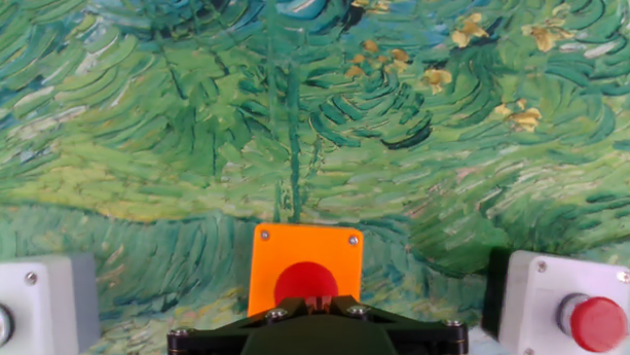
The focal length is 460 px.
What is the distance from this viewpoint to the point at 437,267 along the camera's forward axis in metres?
0.371

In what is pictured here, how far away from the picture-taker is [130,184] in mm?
366

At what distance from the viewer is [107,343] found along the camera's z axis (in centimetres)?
36.2

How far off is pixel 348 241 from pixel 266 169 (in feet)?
0.330

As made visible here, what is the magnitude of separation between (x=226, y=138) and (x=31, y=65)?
0.161 m

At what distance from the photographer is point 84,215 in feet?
1.194

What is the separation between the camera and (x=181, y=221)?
36.6 cm

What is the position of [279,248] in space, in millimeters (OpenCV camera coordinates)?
(-24, 47, 304)

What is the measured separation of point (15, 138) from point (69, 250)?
96mm

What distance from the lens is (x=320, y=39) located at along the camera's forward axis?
0.373 metres

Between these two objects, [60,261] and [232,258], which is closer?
[60,261]

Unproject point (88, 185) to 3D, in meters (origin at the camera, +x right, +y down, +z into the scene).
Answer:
(-0.176, 0.006, 0.365)

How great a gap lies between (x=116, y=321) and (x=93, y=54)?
20.9cm

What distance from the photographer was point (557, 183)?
0.375 meters

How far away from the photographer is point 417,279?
14.56 inches

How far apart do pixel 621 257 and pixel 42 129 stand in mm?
472

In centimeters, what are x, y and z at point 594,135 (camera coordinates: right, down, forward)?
(22.7, -3.4, 37.6)

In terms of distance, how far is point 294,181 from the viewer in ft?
1.211

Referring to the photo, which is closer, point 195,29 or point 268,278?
point 268,278

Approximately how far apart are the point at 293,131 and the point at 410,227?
12.2cm

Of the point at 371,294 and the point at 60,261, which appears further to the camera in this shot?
the point at 371,294
